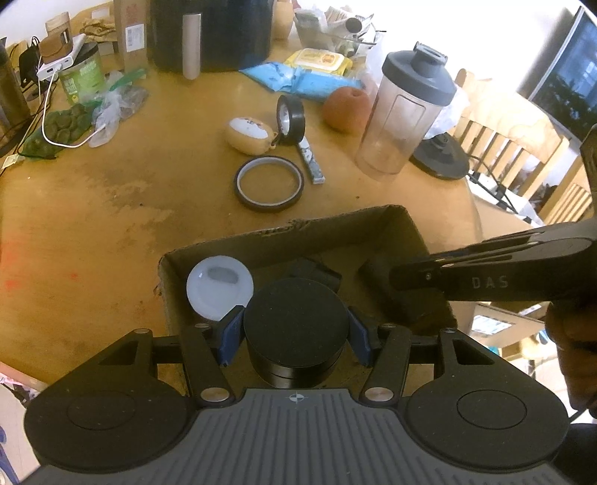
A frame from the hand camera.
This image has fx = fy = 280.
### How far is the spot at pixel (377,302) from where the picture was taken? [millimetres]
Depth: 285 millimetres.

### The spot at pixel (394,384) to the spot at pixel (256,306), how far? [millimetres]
About 81 millimetres apart.

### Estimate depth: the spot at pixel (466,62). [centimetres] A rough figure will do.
It's roughly 57 centimetres from the lens.

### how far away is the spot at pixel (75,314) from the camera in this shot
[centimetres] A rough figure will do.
Maybe 23 centimetres.

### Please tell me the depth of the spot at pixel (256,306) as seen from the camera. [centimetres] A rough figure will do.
Close to 13 centimetres.

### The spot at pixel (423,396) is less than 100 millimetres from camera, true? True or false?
True.

